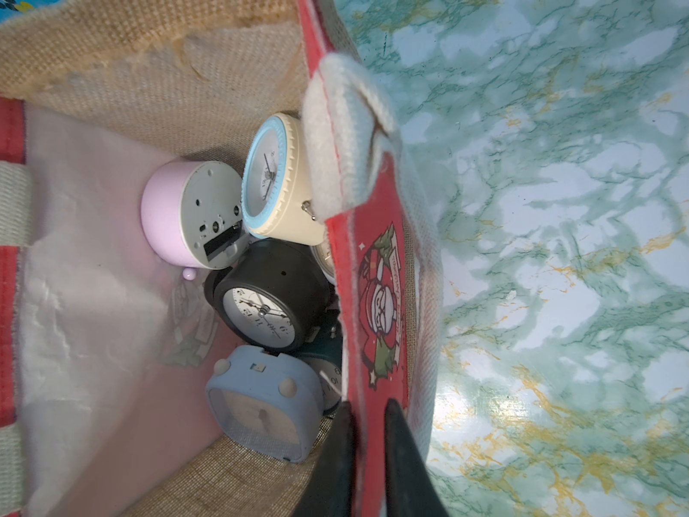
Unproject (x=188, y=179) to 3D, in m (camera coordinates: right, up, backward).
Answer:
(-0.112, 0.054, -0.212)

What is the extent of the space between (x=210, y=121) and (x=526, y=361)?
0.33 m

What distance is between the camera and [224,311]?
25.0cm

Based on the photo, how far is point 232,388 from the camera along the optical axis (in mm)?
232

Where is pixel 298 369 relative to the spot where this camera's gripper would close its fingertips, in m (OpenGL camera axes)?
(-0.041, -0.036, -0.146)

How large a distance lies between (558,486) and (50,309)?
41.1cm

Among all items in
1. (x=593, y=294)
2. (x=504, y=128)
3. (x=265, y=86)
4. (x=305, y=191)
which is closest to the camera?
(x=265, y=86)

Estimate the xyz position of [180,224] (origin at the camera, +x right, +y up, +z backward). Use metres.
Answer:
(-0.114, 0.023, -0.206)

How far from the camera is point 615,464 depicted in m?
0.25

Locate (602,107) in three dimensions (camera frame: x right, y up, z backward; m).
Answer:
(0.239, 0.131, -0.258)

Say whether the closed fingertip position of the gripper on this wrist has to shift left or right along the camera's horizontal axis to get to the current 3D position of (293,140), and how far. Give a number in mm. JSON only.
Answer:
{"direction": "left", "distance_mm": 35}

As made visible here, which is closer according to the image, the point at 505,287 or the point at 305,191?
the point at 305,191

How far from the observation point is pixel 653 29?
248 mm

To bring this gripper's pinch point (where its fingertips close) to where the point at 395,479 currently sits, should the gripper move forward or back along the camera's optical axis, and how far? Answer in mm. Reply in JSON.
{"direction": "back", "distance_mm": 30}

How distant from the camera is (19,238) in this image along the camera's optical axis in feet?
0.47

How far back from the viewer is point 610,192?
0.26m

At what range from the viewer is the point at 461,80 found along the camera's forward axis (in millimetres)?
295

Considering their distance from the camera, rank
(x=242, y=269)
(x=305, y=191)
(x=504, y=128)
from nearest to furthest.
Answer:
1. (x=305, y=191)
2. (x=242, y=269)
3. (x=504, y=128)

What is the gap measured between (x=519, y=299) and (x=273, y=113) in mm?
265

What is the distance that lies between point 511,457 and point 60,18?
409 mm

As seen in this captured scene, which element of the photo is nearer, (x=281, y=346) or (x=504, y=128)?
(x=281, y=346)

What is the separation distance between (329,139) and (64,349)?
0.19 metres

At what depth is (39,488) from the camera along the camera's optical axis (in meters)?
0.16

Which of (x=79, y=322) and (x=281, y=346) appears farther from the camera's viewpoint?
(x=281, y=346)

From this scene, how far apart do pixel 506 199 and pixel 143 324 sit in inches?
12.87

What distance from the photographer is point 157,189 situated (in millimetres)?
210

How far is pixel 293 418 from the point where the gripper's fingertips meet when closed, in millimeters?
149
